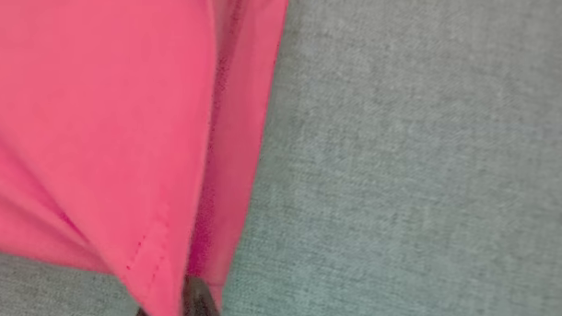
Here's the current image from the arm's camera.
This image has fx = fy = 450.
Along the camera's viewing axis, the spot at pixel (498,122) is 16.8 cm out.
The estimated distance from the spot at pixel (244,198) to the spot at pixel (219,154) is 1.5 cm.
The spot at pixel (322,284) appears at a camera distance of 14.3 cm.
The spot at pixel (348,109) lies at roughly 16.3 cm from the camera.
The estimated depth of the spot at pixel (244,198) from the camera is 13.6 cm.
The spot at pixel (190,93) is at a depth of 13.4 cm.
